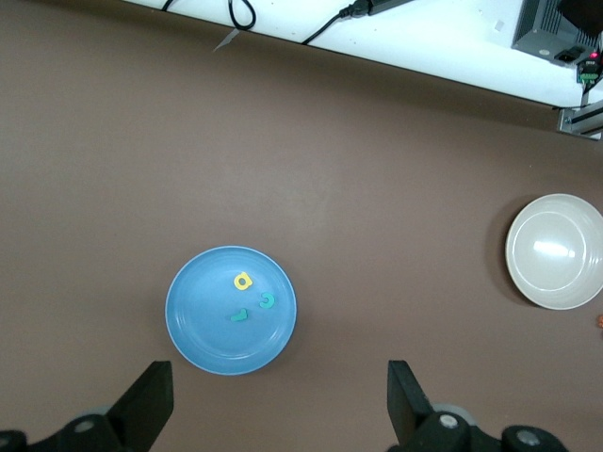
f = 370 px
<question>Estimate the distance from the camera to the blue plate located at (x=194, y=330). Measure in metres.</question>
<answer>Approximately 0.568 metres.</answer>
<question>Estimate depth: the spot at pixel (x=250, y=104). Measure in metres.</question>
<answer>Approximately 0.594 metres.</answer>
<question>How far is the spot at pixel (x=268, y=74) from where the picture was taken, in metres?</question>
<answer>Approximately 0.599 metres.</answer>
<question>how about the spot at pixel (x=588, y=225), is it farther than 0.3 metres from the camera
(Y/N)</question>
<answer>Y.</answer>
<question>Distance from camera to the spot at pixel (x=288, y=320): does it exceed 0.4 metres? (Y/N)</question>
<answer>Y.</answer>
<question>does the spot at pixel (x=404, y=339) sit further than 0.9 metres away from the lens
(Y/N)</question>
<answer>N.</answer>
